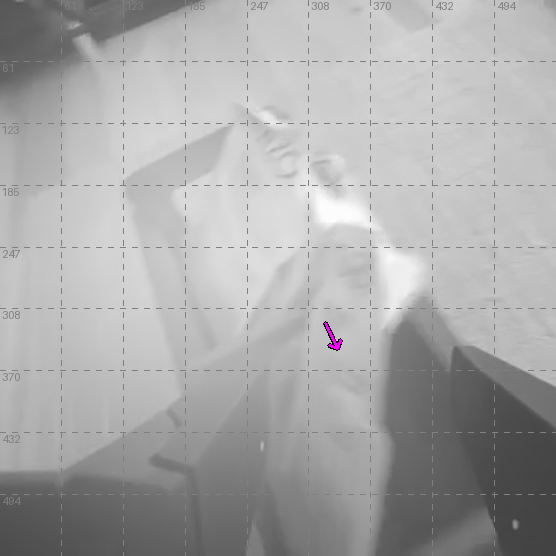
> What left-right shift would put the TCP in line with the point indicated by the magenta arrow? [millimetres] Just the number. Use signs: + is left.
+7
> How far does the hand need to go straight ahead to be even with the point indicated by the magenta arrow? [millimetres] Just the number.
20
